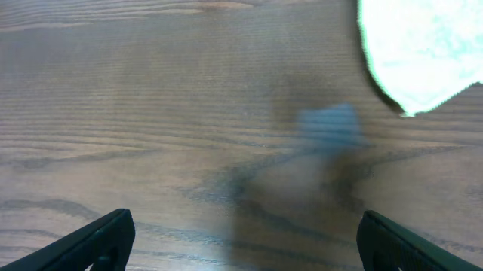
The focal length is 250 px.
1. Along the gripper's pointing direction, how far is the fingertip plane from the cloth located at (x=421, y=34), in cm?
Still 18.3 cm.
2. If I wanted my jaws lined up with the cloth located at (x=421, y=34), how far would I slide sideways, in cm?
It comes to 17.2 cm to the right.
